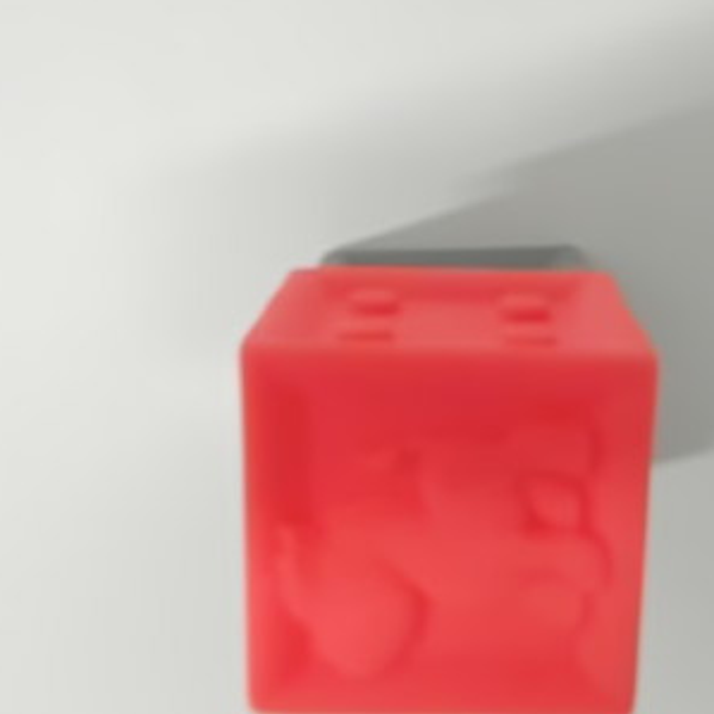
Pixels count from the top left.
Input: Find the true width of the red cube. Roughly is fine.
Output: Approximately 0.05 m
